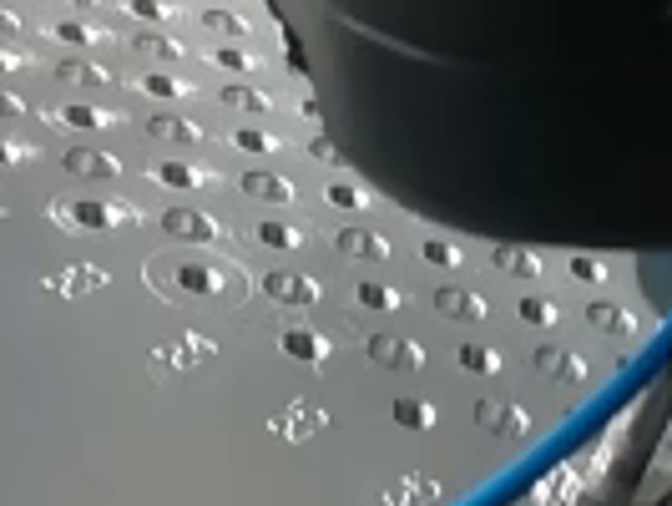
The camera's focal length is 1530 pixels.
**Estimate the distance between the camera and point [447, 245]. A rough figure will do.**
The camera is 27 centimeters from point [447, 245].

**Compute the norm of the vector from point [174, 412] to point [245, 336]. A rough figure will do.**
It's about 2 centimeters.

**Depth to point [245, 336], please. A rough figure will do.**
I'd estimate 24 centimeters.

**Quick check: how far is point [123, 68] from point [118, 493]? A rough figure will do.**
About 11 centimeters.

**How far apart, point to point, are point [159, 457] and point [88, 149]? A rough figure will do.**
Somewhere around 7 centimeters.

**What's the range from the camera to point [88, 149]? A rough figure will do.**
27 centimeters or so.

**For this image, determine the depth of point [118, 493]. A rough figure will do.**
Around 20 centimeters.

**Guess how far point [159, 457] is from the lens. A rough figure will do.**
Roughly 21 centimeters.

